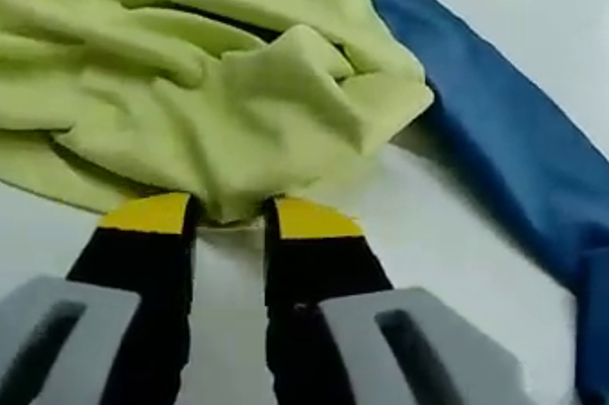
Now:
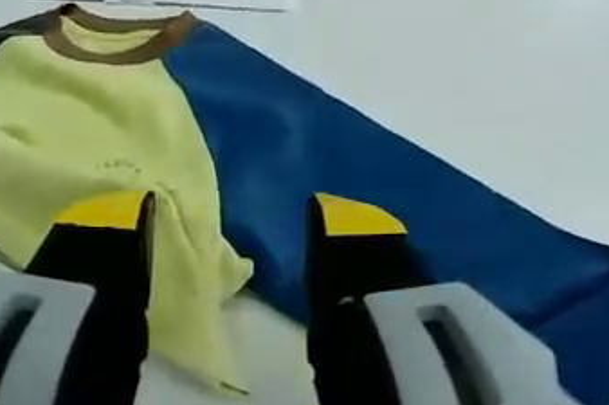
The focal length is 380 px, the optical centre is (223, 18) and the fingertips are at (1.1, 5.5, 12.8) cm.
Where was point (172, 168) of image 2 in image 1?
[355, 29]
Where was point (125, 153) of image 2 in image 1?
[305, 12]
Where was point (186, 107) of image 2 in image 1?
out of view
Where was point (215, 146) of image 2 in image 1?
[393, 28]
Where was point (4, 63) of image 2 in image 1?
out of view
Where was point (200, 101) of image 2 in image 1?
out of view
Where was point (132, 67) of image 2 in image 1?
out of view
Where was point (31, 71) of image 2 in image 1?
out of view
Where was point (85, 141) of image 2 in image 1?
out of view
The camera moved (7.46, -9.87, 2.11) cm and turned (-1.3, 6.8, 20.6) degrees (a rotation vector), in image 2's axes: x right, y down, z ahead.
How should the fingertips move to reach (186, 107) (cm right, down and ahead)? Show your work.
Same point in image 1: out of view, so can't triangulate
Depth: about 21.8 cm
Right of the camera = (x - centre x) * depth / focal length = (186 - 223) * 21.8 / 380 = -2.1 cm
Down from the camera = (y - centre y) * depth / focal length = (107 - 18) * 21.8 / 380 = 5.1 cm
From the fingertips = (right, down, depth) - fingertips = (-2.1, 5.1, 21.8) - (1.1, 5.5, 12.8) = (-3.2, -0.4, 9.0) cm
Would closing now pinch that exact spot? no
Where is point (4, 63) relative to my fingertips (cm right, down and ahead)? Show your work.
Same point in image 1: out of view, so can't triangulate
Depth: about 27.4 cm
Right of the camera: about -18.1 cm
Down from the camera: about 3.7 cm
From the fingertips = (right, down, depth) - fingertips = (-18.1, 3.7, 27.4) - (1.1, 5.5, 12.8) = (-19.2, -1.8, 14.6) cm
Would closing now pinch that exact spot? no
